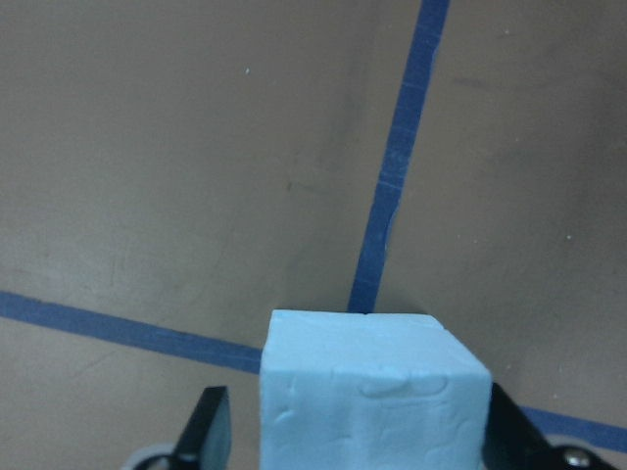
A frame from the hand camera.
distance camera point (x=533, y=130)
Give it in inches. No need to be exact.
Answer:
It's about 7 inches away.
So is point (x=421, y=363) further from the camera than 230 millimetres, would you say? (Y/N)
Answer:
N
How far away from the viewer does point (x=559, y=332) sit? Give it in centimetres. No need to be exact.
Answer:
Close to 18 centimetres.
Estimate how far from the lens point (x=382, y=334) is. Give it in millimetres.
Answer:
About 144 millimetres.
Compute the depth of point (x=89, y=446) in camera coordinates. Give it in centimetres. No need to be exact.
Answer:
It's 18 centimetres away.
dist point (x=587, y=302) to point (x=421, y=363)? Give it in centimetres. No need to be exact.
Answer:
It's about 9 centimetres.
